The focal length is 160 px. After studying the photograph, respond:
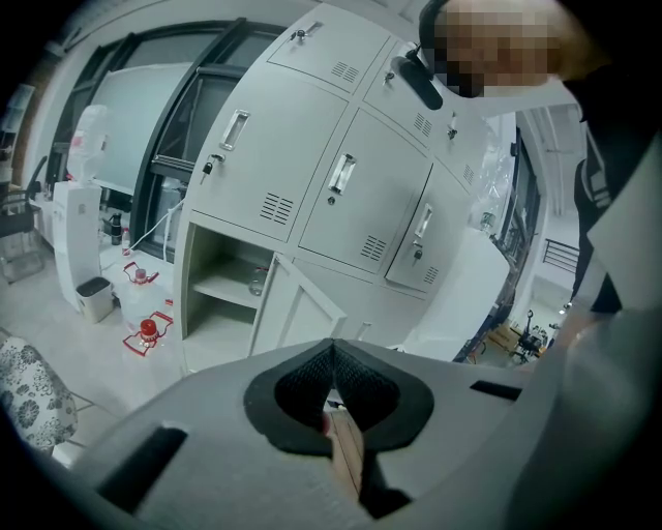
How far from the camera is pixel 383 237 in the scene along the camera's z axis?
455 millimetres

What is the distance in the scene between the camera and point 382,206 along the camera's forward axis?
424 millimetres

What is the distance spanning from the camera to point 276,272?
40.7 centimetres

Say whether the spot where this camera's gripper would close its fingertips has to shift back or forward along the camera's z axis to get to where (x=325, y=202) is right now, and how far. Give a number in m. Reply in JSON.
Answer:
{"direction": "forward", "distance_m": 0.275}

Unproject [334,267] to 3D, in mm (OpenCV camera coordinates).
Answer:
(12, 14, 448)

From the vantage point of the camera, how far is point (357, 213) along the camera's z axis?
41.4cm

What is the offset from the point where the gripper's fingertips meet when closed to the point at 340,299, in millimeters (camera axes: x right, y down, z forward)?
(25, 64, 377)

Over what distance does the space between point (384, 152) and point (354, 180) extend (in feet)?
0.426

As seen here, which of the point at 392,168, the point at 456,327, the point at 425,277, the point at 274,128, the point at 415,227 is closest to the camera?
the point at 274,128

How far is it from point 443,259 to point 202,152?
0.858m

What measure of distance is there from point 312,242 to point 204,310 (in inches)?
23.87

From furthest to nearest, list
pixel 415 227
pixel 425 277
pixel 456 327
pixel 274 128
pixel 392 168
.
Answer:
pixel 456 327, pixel 425 277, pixel 415 227, pixel 392 168, pixel 274 128

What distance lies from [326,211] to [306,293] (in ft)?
0.718

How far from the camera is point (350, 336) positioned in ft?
1.810

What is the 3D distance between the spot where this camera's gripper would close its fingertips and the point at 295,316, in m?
0.226

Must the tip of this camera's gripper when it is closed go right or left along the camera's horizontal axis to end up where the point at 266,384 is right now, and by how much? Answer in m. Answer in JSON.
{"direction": "left", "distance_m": 0.034}

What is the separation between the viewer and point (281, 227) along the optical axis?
0.378m

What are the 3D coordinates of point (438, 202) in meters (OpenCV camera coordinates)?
(0.378, -0.213, 0.466)

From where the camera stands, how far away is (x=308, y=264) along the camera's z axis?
0.425 meters

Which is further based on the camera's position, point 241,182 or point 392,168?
point 392,168

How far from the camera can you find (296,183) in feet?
1.162

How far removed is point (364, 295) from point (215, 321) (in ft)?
2.045

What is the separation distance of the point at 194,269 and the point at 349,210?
0.528 meters

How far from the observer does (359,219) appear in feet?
1.381

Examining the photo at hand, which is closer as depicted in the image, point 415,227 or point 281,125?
point 281,125

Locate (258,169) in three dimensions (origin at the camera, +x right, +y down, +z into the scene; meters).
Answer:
(-0.173, -0.224, 0.321)

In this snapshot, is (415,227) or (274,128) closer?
(274,128)
